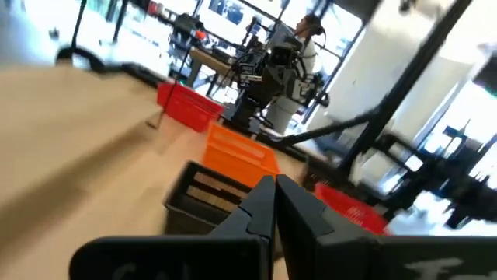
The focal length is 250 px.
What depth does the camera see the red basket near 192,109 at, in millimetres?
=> 592
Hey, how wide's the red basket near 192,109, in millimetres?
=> 138
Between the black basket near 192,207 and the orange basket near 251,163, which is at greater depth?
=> orange basket
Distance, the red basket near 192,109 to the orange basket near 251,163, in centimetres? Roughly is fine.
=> 22
